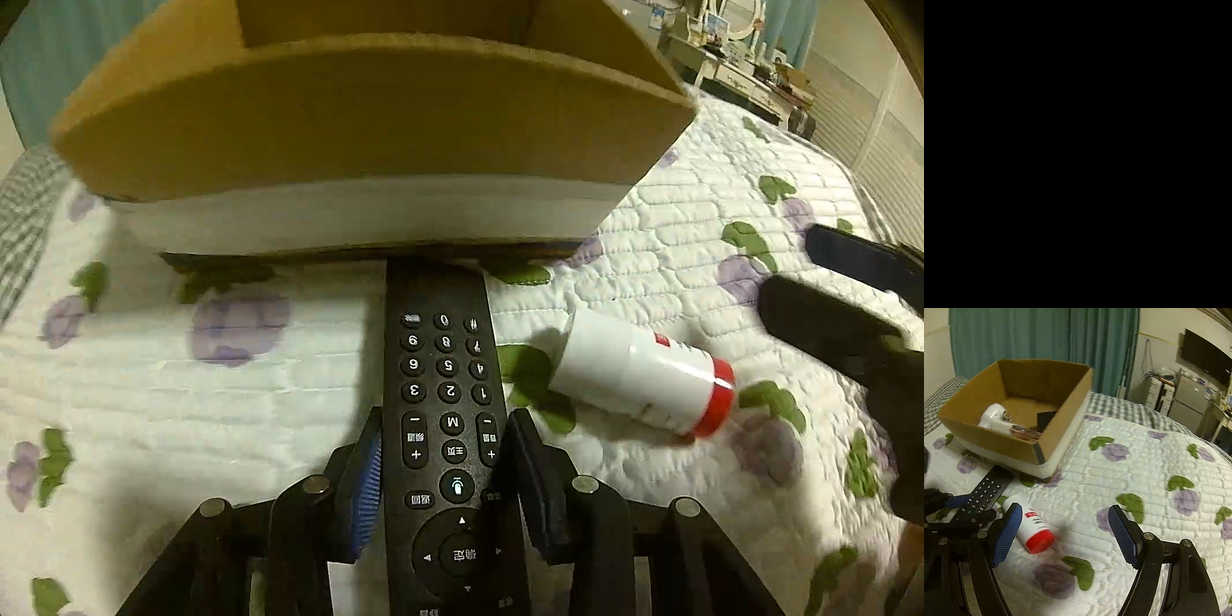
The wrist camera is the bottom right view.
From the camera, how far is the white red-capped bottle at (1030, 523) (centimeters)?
15.0
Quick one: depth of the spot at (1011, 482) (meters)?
0.214
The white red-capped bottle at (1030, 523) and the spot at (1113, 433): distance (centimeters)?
21.2
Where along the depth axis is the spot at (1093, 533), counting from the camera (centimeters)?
16.5
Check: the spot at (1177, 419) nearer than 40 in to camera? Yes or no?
no
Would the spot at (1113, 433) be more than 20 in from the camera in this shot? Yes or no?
no
